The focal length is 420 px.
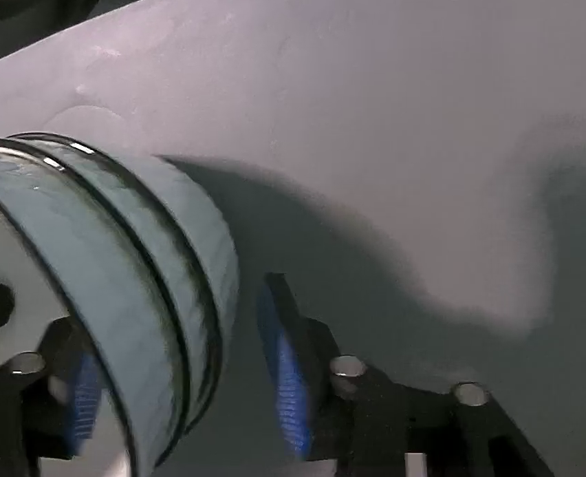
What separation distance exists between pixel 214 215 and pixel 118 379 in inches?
3.22

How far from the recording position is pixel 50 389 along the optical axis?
6.9 cm

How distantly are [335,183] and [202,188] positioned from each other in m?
0.05

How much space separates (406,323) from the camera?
155 millimetres

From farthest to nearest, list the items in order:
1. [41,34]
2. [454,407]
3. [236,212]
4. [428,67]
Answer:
1. [41,34]
2. [236,212]
3. [428,67]
4. [454,407]

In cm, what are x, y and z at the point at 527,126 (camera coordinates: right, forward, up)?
(8.4, 12.8, 3.4)

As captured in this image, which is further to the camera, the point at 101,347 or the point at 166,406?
the point at 166,406

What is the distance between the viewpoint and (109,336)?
6.6 cm

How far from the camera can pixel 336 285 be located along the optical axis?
0.16 meters

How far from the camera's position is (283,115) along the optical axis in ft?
0.47

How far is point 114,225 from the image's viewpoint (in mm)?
84

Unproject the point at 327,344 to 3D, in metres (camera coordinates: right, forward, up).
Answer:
(0.009, 0.099, -0.025)

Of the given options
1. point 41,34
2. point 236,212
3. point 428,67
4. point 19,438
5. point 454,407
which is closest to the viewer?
point 19,438

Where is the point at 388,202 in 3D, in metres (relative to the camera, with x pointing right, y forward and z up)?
(0.034, 0.144, 0.012)

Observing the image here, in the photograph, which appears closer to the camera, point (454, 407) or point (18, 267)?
point (454, 407)

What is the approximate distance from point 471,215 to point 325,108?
0.06m

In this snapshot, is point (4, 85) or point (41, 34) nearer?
point (4, 85)

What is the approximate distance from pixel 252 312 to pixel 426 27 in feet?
0.40

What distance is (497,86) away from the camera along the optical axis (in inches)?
4.97

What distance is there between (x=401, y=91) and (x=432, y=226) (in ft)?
0.15

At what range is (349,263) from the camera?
0.501ft

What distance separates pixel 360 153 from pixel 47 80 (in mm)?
137

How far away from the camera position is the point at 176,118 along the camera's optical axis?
0.15 metres
